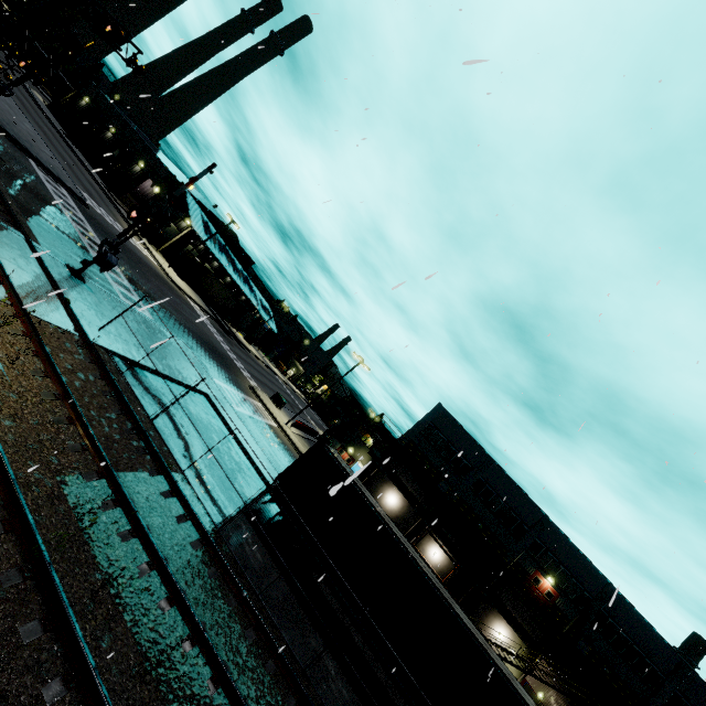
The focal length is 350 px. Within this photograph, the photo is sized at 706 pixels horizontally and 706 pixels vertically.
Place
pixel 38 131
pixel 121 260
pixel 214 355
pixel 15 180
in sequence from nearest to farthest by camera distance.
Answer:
1. pixel 15 180
2. pixel 121 260
3. pixel 214 355
4. pixel 38 131

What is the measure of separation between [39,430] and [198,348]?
20251 millimetres

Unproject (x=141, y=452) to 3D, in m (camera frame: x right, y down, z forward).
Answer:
(-5.62, 2.66, 9.39)

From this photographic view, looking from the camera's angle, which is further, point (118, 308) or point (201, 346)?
point (201, 346)

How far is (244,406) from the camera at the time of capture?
85.1ft

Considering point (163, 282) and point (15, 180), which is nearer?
point (15, 180)

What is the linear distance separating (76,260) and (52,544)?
16.0 m

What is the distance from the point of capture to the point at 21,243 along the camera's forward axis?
12.3 meters

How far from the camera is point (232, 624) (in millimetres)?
7730

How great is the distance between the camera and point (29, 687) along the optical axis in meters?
4.04

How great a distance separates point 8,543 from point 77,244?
19061mm

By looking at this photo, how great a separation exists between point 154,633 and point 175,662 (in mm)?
584

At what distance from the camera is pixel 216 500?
12.4 metres

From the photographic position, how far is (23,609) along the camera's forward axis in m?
4.54

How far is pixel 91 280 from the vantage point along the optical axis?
1562 centimetres

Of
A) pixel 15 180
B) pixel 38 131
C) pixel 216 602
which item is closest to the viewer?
pixel 216 602

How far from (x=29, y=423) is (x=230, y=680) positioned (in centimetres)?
618

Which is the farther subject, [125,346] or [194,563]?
[125,346]

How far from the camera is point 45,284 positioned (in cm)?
1165

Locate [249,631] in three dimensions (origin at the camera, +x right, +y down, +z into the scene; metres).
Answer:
(-2.35, 6.34, 8.03)

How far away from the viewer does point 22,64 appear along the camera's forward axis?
68.7 ft

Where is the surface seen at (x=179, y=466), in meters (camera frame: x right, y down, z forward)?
(-5.33, 3.47, 10.83)

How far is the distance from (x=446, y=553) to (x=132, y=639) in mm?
36729
